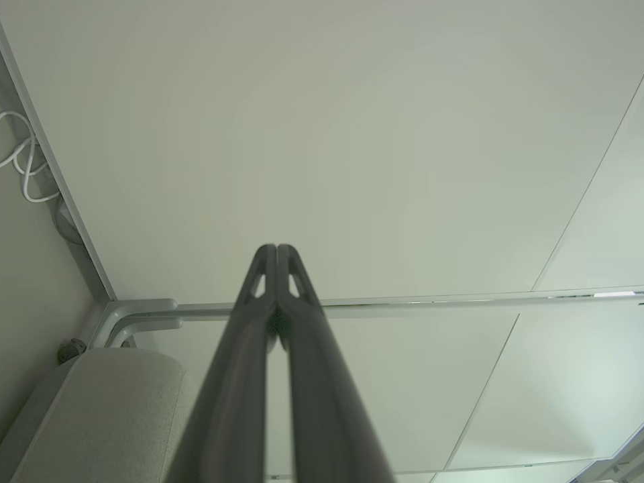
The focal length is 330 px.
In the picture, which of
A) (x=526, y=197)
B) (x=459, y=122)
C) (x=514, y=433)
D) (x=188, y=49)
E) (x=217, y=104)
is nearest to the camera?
(x=188, y=49)

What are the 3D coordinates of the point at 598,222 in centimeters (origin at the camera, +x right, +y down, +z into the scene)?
(68.7, -4.8, 87.3)

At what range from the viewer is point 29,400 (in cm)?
56.7

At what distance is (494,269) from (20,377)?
3.764 ft

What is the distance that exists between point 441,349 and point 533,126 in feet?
2.29

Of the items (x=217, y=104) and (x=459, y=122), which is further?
(x=459, y=122)

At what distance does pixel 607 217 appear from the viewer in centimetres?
86.6

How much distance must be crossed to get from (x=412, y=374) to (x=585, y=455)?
1243 millimetres

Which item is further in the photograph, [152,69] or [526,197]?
[526,197]

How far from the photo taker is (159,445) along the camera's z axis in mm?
531

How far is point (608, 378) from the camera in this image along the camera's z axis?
1271 millimetres

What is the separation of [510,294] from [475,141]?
19.84 inches

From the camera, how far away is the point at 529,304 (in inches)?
39.29

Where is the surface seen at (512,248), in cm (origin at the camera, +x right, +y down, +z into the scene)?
(48.5, 1.7, 89.3)

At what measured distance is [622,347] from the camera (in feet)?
3.81

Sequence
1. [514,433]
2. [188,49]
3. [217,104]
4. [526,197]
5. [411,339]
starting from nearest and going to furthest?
[188,49] → [217,104] → [526,197] → [411,339] → [514,433]

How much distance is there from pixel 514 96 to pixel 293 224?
518 mm

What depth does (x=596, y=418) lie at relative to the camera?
1449mm

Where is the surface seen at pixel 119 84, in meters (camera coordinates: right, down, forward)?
(-0.377, -0.293, 0.561)

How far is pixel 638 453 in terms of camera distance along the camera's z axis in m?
1.60

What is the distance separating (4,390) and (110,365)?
20.2 cm

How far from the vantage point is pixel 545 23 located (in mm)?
594
